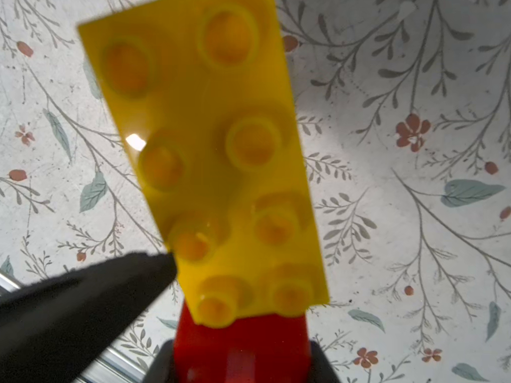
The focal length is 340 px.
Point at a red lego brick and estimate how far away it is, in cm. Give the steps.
Location: (243, 365)
Endpoints: (176, 371), (305, 382)
Span in pixels = sqrt((305 - 176)^2 + (382 - 371)^2) = 129 px
True span ≈ 3.1 cm
Depth = focal length * true span / span in pixels = 340 * 3.1 / 129 = 8.2 cm
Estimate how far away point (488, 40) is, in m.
0.159
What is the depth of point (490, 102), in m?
0.171
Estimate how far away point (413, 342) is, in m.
0.241
